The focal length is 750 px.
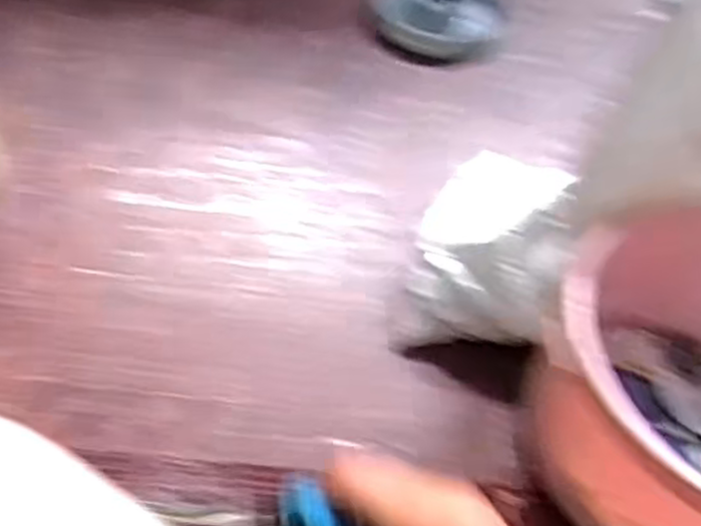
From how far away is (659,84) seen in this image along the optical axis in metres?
0.48

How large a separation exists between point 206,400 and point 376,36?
1.600 ft

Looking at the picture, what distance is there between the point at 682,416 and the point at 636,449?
132mm

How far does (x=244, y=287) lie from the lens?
1.938 feet

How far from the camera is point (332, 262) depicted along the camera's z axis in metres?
0.61

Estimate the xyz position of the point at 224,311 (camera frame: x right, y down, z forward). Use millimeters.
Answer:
(-98, 38, 575)

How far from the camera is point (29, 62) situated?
72.4 cm

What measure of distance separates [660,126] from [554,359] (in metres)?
0.17

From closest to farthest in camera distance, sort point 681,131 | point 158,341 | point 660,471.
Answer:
point 660,471 < point 681,131 < point 158,341

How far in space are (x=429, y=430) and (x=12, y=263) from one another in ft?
1.14

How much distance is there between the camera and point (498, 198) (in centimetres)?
60.8

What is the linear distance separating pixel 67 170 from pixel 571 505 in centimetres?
47.5

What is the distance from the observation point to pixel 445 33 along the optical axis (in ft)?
2.73

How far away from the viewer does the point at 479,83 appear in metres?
0.80

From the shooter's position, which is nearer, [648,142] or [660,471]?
[660,471]

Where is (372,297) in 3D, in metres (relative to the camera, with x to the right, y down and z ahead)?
(0.015, 0.027, 0.586)

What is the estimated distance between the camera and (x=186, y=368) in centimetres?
54.4

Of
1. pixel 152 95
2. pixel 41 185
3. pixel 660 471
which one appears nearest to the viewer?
pixel 660 471

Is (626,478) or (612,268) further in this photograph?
(612,268)

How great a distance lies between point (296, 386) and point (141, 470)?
5.00 inches

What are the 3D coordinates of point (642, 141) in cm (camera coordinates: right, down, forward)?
(18.0, -7.6, 50.8)

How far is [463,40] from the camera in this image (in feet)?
2.72

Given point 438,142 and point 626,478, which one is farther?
point 438,142
